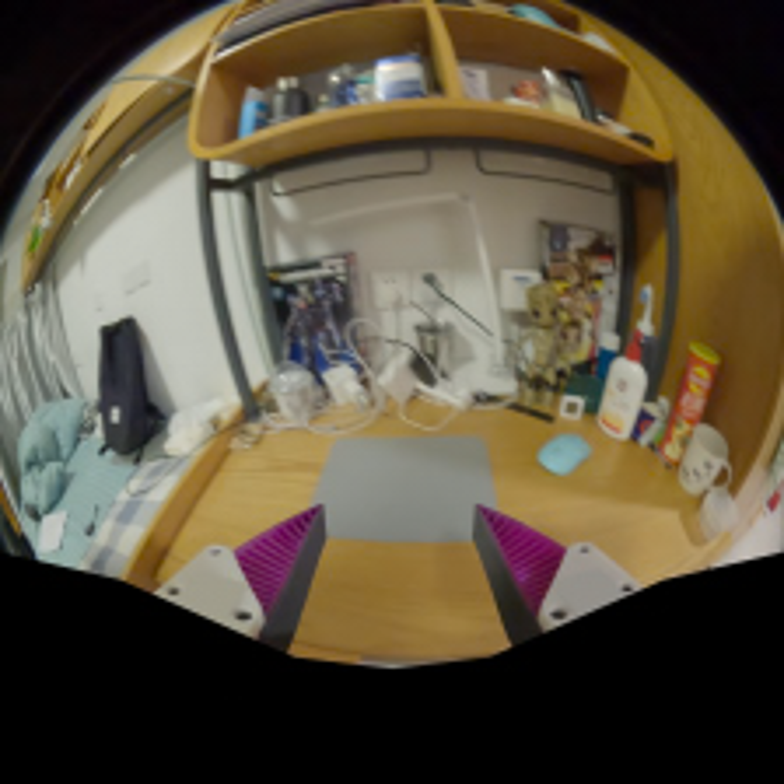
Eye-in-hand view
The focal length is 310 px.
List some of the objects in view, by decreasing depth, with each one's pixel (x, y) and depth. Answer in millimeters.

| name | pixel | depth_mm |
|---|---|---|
| blue bottle | [607, 344] | 544 |
| gray mat | [369, 488] | 441 |
| blue computer mouse | [565, 453] | 411 |
| white lotion bottle | [624, 390] | 409 |

